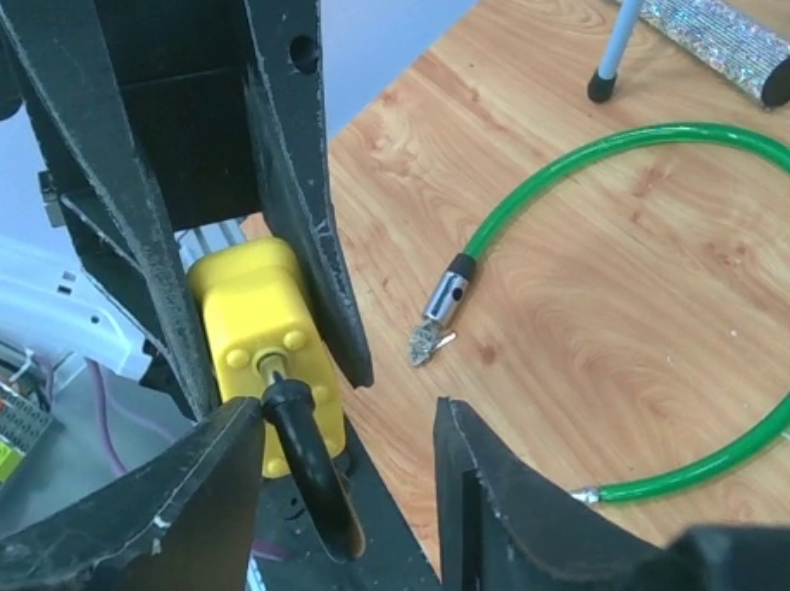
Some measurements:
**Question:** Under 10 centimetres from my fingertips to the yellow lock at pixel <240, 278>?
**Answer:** Yes.

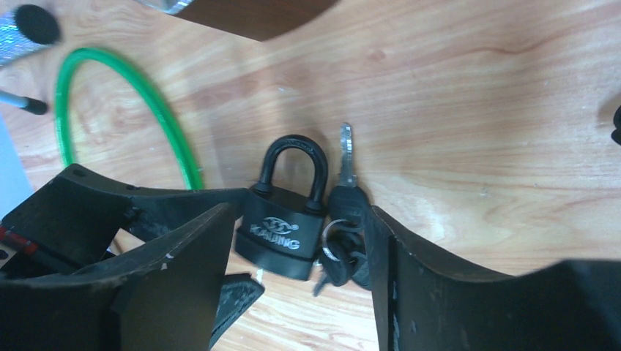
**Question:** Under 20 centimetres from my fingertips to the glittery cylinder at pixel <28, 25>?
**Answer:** No.

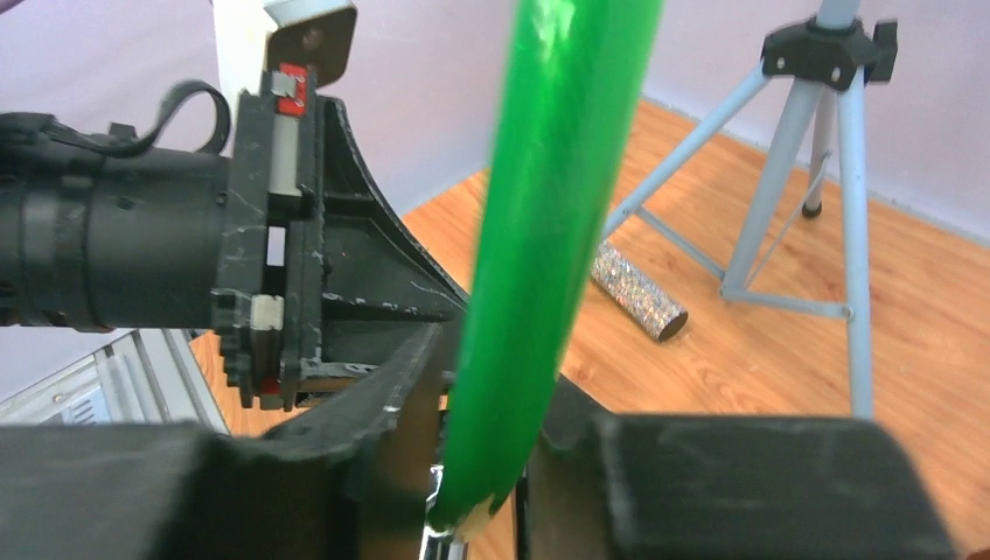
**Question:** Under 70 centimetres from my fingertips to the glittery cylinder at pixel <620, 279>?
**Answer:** Yes.

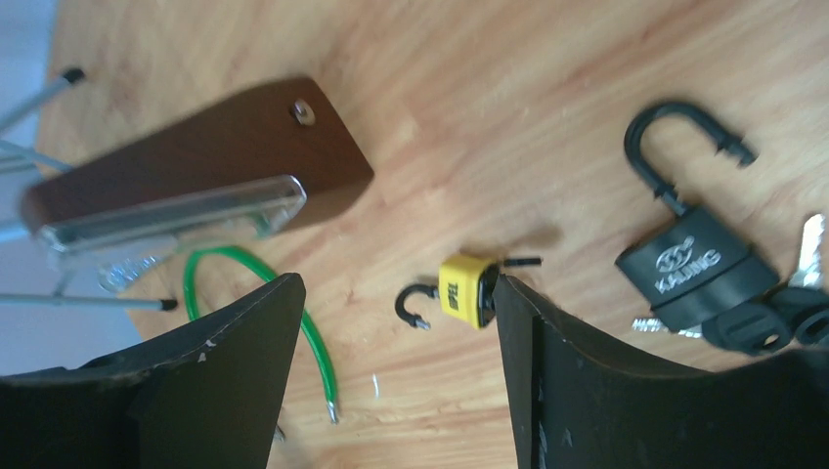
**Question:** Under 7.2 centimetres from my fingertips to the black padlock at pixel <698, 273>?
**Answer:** No.

